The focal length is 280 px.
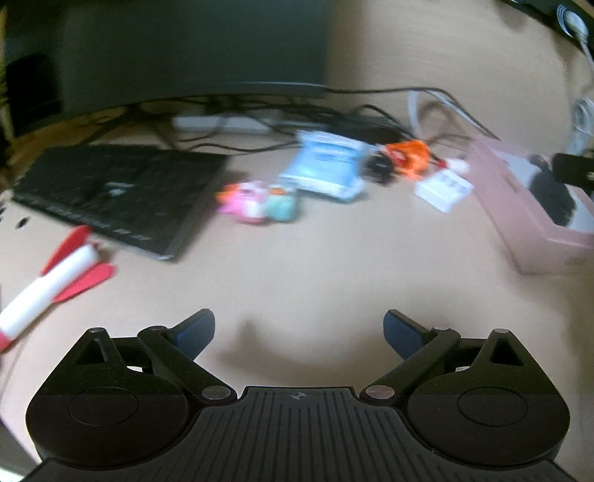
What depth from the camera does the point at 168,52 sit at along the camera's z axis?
268mm

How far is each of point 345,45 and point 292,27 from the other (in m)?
0.14

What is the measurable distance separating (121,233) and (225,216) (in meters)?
0.10

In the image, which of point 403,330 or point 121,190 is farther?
point 121,190

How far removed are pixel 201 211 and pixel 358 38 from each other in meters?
0.34

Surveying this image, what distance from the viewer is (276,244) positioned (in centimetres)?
24.1

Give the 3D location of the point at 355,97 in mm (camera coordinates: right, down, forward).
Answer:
(93, -230, 395)

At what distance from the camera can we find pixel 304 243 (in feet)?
0.80

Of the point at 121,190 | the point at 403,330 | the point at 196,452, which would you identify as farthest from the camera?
the point at 121,190

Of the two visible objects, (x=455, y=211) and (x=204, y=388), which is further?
(x=455, y=211)

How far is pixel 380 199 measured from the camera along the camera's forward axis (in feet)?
0.96

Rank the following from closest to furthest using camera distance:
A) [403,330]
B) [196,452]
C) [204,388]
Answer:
[196,452] < [204,388] < [403,330]

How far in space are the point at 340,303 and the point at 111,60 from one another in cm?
44.2

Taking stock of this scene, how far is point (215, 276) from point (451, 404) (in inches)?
7.70

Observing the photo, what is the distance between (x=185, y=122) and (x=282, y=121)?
16.7cm

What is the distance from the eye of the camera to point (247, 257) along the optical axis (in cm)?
23.0

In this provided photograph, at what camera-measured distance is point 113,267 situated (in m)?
0.21

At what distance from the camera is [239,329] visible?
7.22 inches

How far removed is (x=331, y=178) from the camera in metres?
0.27

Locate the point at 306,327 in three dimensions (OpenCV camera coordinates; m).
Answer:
(0.006, 0.061, 0.186)

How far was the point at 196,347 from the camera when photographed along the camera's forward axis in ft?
0.36

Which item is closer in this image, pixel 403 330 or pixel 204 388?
pixel 204 388

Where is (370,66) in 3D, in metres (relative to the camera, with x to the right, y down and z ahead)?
(0.113, -0.268, 0.354)
